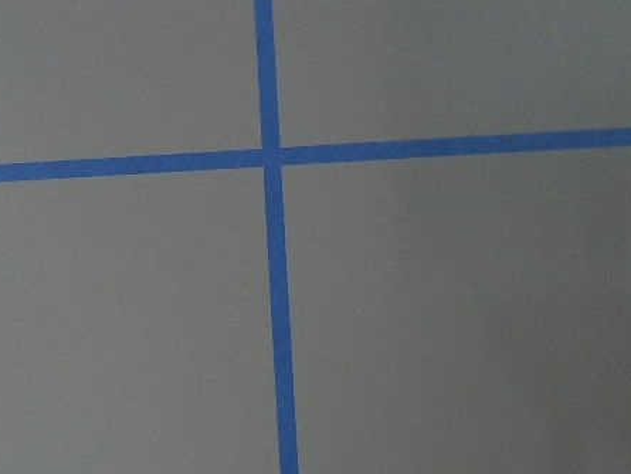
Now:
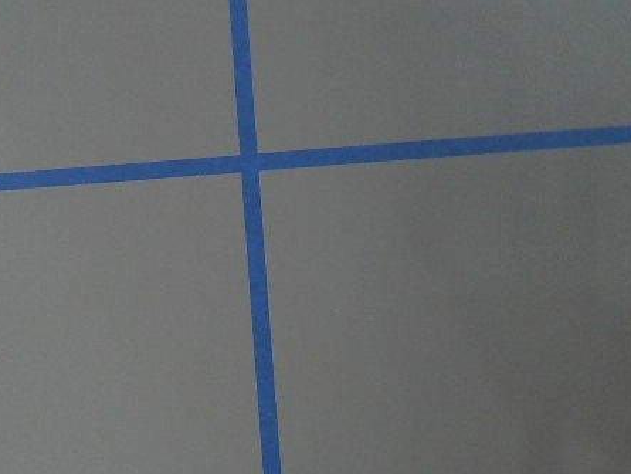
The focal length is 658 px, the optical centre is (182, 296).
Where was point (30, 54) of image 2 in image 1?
[47, 40]
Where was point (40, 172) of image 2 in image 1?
[56, 163]
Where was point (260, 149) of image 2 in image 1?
[282, 143]
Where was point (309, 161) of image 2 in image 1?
[333, 156]
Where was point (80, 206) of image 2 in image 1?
[96, 198]
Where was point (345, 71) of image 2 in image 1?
[371, 64]
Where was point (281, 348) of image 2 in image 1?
[300, 347]
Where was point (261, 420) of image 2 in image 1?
[279, 421]
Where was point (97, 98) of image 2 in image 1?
[115, 87]
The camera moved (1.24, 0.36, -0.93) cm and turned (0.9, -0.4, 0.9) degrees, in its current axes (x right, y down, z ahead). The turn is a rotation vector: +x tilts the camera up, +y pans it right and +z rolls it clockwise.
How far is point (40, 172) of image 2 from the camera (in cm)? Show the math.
Match in image 1: (56, 163)
Lens distortion: small
Without the rotation = (56, 163) rotated by (-0.9, 0.4, -0.9) degrees = (59, 176)
Parallax in x = 59 - 40 = 19 px
Pixels from centre = 59 - 182 = -123 px
Depth = (focal length · move right - pixels from centre · move ahead) / parallax = (658 · 1.24 - (-123) · (-0.93)) / 19 = (815.92 - 114.39) / 19 = 701.53 / 19 = 36.9 cm
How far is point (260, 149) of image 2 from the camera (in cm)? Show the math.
Match in image 1: (282, 143)
Lens distortion: small
Without the rotation = (282, 143) rotated by (-0.9, 0.4, -0.9) degrees = (284, 152)
Parallax in x = 284 - 260 = 24 px
Pixels from centre = 284 - 182 = 102 px
Depth = (focal length · move right - pixels from centre · move ahead) / parallax = (658 · 1.24 - 102 · (-0.93)) / 24 = (815.92 - (-94.86)) / 24 = 910.78 / 24 = 37.9 cm
